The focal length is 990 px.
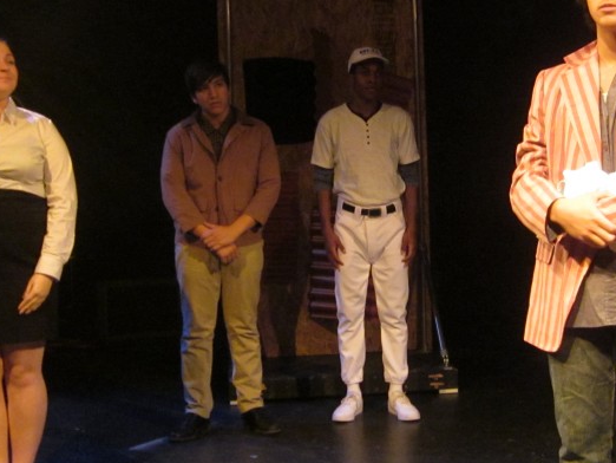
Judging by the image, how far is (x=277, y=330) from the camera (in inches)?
227

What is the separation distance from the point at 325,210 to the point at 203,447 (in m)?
1.22

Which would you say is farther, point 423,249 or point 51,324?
point 423,249

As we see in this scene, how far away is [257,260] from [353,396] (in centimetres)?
87

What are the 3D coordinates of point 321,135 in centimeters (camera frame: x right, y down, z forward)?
(7, -46, 480)

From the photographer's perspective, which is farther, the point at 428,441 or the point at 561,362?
the point at 428,441

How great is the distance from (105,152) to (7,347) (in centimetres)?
441

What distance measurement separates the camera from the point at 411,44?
564 centimetres

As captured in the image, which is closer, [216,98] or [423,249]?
[216,98]

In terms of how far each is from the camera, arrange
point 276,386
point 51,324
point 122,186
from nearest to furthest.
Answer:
point 51,324
point 276,386
point 122,186

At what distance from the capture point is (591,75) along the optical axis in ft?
7.52

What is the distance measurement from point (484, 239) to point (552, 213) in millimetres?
4378

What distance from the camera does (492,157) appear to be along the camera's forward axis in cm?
636

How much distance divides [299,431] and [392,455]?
617 mm

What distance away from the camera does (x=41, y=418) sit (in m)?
3.60

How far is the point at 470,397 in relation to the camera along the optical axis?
5164 millimetres

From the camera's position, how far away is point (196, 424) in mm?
4497

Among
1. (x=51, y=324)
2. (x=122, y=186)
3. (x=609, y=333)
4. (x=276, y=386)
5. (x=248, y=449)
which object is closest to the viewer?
(x=609, y=333)

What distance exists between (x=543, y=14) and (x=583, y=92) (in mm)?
3796

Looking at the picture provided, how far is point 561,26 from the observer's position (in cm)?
579

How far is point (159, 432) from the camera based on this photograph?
471cm

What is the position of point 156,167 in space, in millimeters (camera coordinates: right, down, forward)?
(-1173, -502, 7831)

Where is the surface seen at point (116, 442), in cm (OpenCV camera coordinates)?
(-85, 94, 455)
